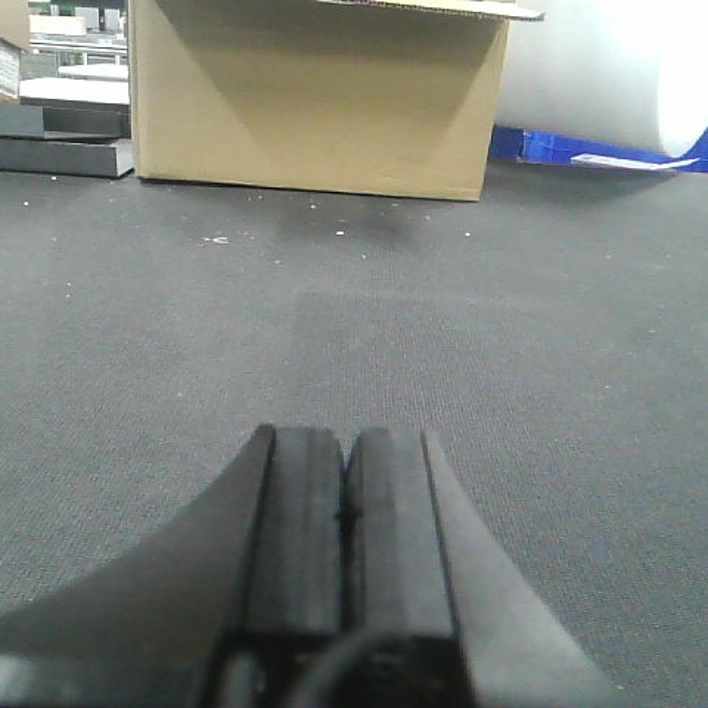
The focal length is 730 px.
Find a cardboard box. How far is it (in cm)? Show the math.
Pixel: (304, 95)
Opposite edges: (132, 78), (495, 102)
Size in the image = sqrt((495 - 132)^2 + (102 - 78)^2) = 364 px
Physical size: about 43.2 cm
Distance from the camera = focal length * physical size / size in the image = 730 * 43.2 / 364 = 86.6 cm
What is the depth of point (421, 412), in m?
0.430
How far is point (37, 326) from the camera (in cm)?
49.5
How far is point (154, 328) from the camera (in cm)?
51.0
